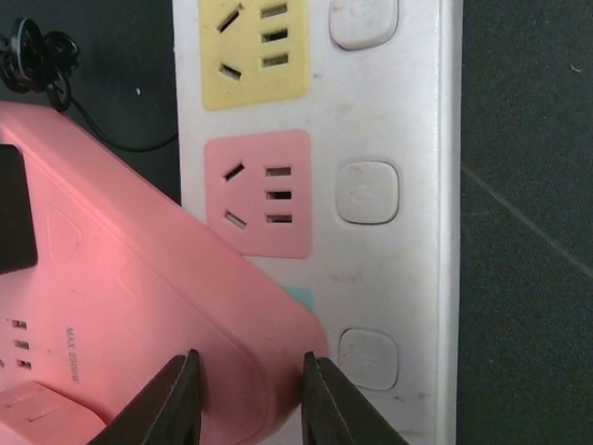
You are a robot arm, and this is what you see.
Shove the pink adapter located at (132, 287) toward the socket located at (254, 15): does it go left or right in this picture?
right
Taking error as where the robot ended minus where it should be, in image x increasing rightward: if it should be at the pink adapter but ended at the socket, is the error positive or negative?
positive
